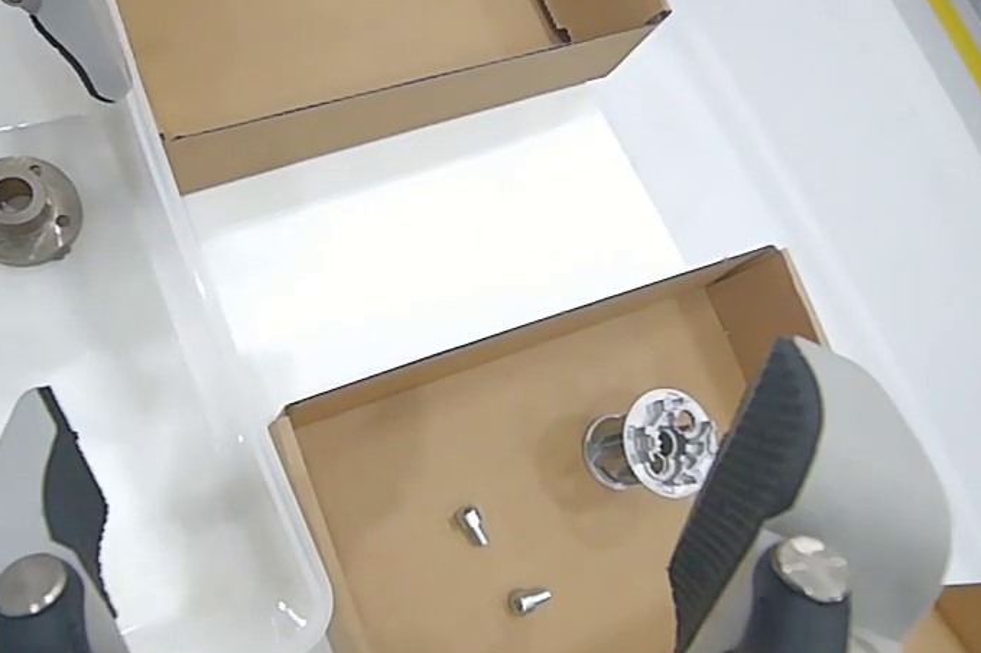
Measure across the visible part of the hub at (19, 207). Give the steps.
Actual span: about 5.3 cm
Endpoints: (19, 156), (19, 266)
Span in pixels = 266 - 156 = 110 px
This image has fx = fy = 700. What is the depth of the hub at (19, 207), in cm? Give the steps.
Distance from the camera = focal length * actual span / span in pixels = 700 * 5.3 / 110 = 33.7 cm
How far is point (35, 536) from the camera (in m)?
0.088
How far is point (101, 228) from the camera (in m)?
0.356
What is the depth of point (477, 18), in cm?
46.1
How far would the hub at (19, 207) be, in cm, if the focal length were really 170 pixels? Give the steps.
Distance from the camera = focal length * actual span / span in pixels = 170 * 5.3 / 110 = 8.2 cm
